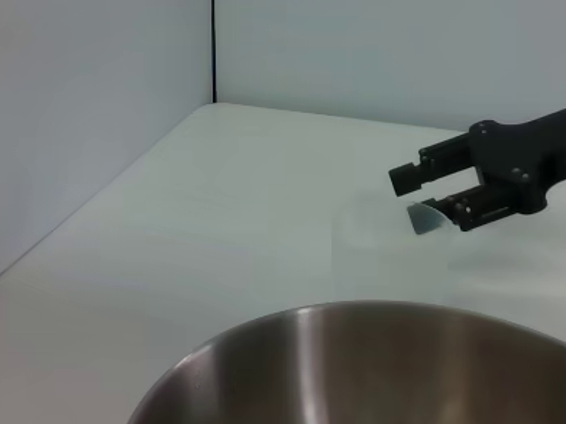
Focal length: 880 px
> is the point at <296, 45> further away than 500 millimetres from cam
yep
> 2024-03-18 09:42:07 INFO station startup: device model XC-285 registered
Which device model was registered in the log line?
XC-285
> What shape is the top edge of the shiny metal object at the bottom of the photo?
Its top edge is curved, like part of a circle.
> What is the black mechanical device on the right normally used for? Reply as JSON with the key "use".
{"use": "gripping and holding objects"}
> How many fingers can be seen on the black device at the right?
Two fingers can be seen on it.
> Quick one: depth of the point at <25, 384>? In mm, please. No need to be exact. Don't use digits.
five hundred millimetres
